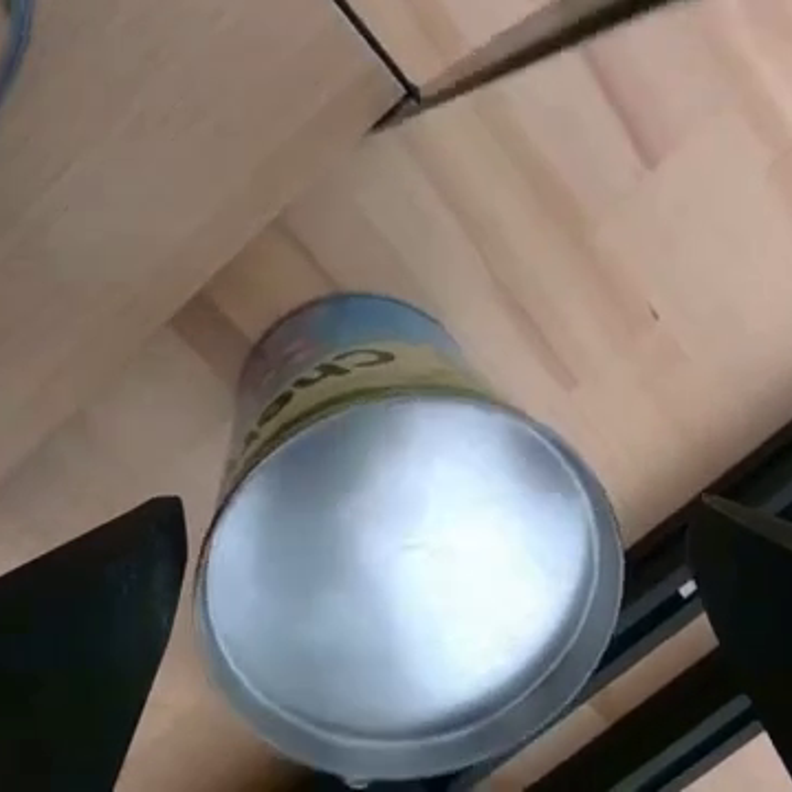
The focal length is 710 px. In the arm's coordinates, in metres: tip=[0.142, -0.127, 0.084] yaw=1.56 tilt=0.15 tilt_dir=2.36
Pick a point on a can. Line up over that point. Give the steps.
Can: at (412, 559)
Spot straight below the gripper: (449, 520)
Error right in the image ≈ -0.005 m
Error up in the image ≈ -0.006 m
Image right, in the arm's axes = (cos(yaw), sin(yaw)) = (cos(1.56), sin(1.56)) = (0.011, 1.000)
Image up, in the arm's axes = (-sin(yaw), cos(yaw)) = (-1.000, 0.011)
Move = error right × image right + error up × image up = -0.005 × (0.011, 1.000) + (-0.006) × (-1.000, 0.011) = (0.006, -0.005) m
Target = tip + move = (0.142, -0.127) + (0.006, -0.005) = (0.148, -0.132) m
Length of the move = √(0.006² + (-0.005)²) = 0.008 m
Lined up to begin with (within 0.02 m)? 0.008 < 0.02, so yes
